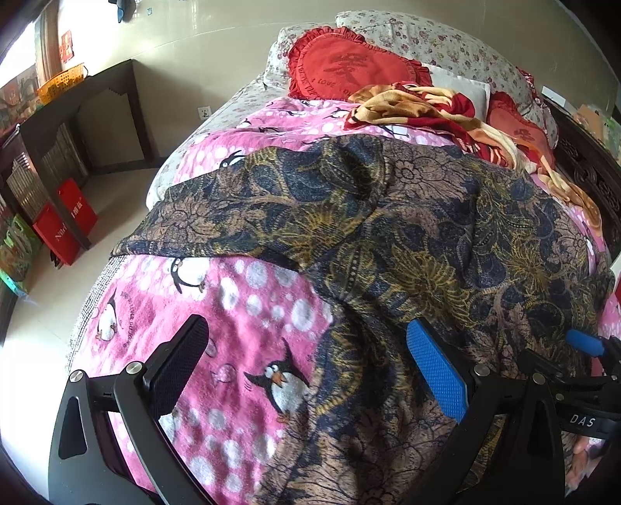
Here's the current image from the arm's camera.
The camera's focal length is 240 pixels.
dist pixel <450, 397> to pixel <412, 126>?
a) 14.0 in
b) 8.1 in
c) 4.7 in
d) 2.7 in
a
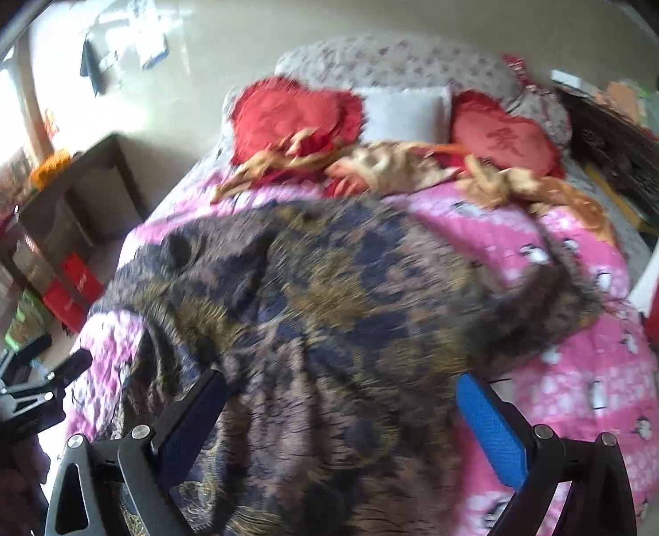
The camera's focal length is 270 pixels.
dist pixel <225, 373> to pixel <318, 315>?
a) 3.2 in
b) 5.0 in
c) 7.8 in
b
